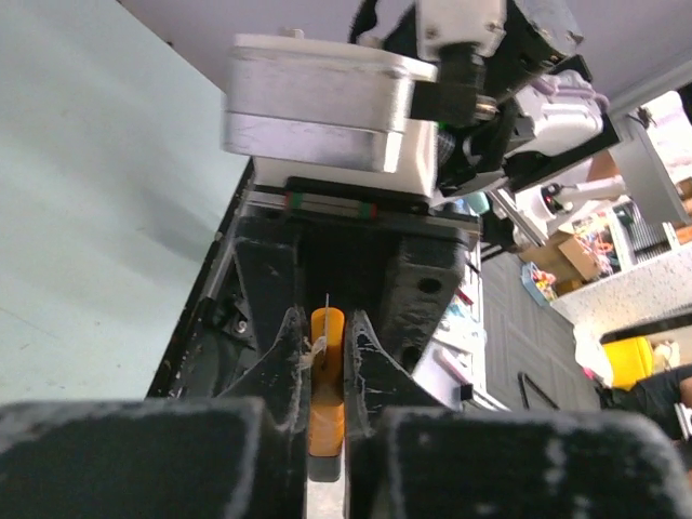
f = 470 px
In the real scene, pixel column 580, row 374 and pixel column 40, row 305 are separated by one hundred fifty-eight inches, point to point.
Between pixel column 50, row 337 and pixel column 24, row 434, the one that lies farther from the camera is pixel column 50, row 337.
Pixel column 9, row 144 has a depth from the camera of seventeen inches.
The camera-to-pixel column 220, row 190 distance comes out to twenty-four inches.
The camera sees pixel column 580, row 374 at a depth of one hundred forty-five inches.
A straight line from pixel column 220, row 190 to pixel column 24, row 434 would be twenty-four inches long.
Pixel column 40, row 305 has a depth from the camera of sixteen inches.
